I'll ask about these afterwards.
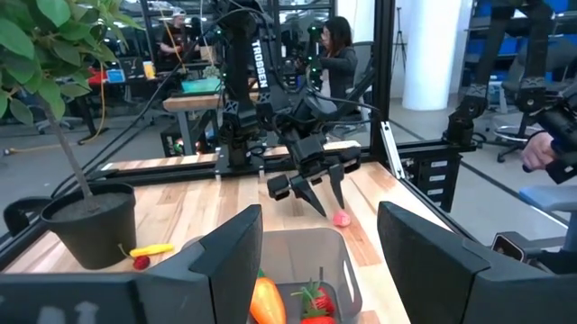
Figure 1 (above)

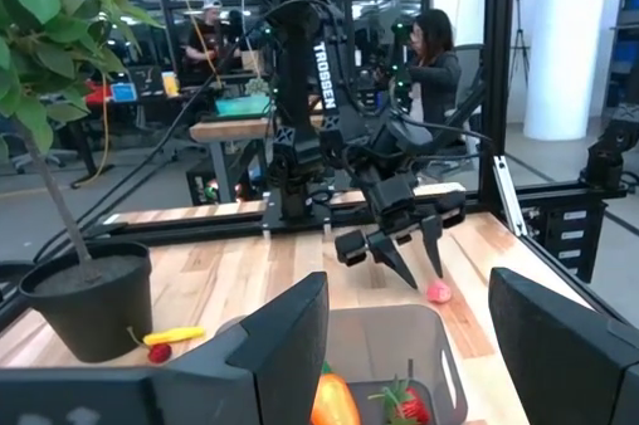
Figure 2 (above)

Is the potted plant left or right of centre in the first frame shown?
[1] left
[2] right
[1]

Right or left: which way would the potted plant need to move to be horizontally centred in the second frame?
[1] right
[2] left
[1]

